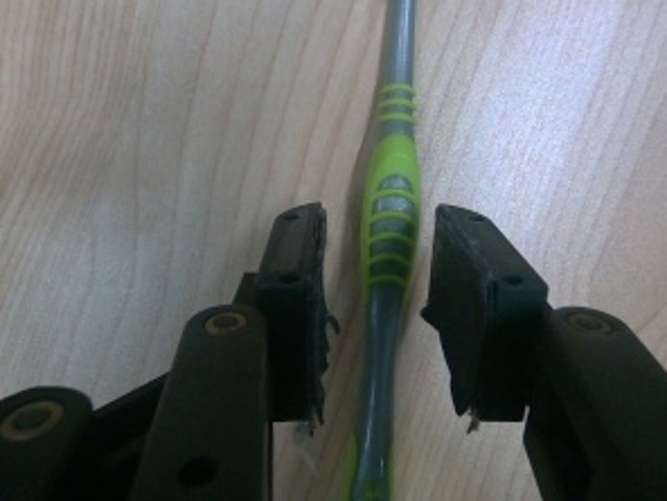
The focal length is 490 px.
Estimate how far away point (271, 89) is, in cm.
11.5
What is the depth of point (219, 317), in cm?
7.3
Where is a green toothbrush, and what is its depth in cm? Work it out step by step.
Position in the image: (390, 195)
Edge pixels: (361, 228), (417, 231)
Size in pixels = sqrt((417 - 361)^2 + (231 - 228)^2) = 56 px
Actual size: about 1.2 cm
Distance = focal length * actual size / size in pixels = 490 * 1.2 / 56 = 10.5 cm
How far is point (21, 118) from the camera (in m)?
0.12
